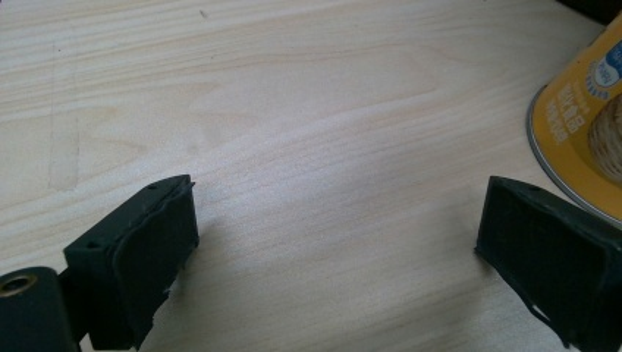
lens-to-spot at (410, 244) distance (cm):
10
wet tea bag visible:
N.
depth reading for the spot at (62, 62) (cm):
14
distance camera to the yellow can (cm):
10
